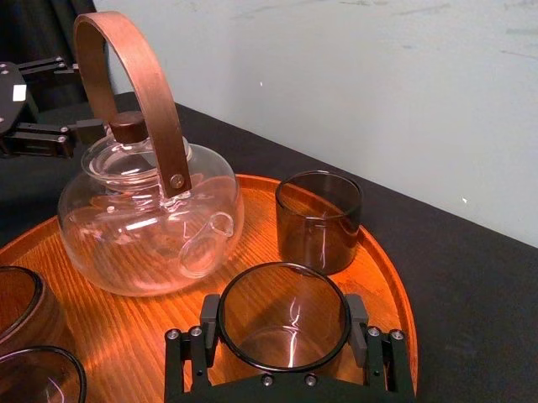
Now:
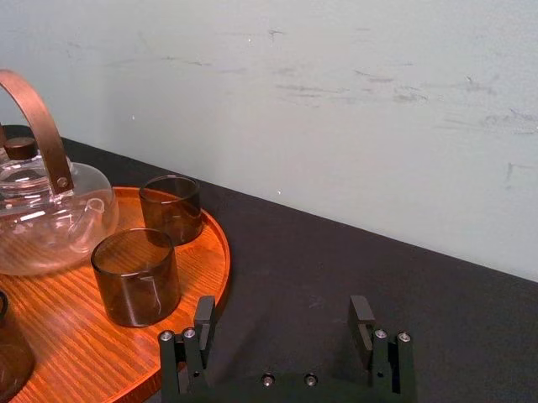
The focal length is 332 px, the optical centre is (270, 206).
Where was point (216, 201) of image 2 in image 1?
[366, 204]
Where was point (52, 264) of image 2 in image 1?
[161, 286]
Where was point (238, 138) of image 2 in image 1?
[409, 115]
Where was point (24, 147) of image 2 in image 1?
[133, 126]
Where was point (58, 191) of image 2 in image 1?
[171, 194]
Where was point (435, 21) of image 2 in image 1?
out of view
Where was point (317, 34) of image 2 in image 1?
out of view
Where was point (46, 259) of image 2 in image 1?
[154, 278]
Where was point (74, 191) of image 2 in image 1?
[191, 192]
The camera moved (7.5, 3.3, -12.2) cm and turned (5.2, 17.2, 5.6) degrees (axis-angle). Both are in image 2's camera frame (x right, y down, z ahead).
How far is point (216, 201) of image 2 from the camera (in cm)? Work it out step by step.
In image 1: (366, 204)
Lens distortion: small
Without the rotation = (366, 204) rotated by (-5.2, -17.2, -5.6) degrees = (265, 230)
Parallax in x = 265 - 216 = 49 px
Pixels from centre = 265 - 270 = -5 px
Depth = (focal length * move right - pixels from centre * move ahead) / parallax = (332 * 7.5 - (-5) * (-12.2)) / 49 = (2490 - 61) / 49 = 2429 / 49 = 49.6 cm
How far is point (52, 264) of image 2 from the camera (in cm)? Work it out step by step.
In image 1: (161, 286)
Lens distortion: small
Without the rotation = (161, 286) rotated by (-5.2, -17.2, -5.6) degrees = (41, 353)
Parallax in y = 353 - 264 = 89 px
Pixels from centre = 353 - 206 = 147 px
Depth = (focal length * move down - pixels from centre * move ahead) / parallax = (332 * 3.3 - 147 * (-12.2)) / 89 = (1095.6 - (-1793.4)) / 89 = 2889 / 89 = 32.5 cm
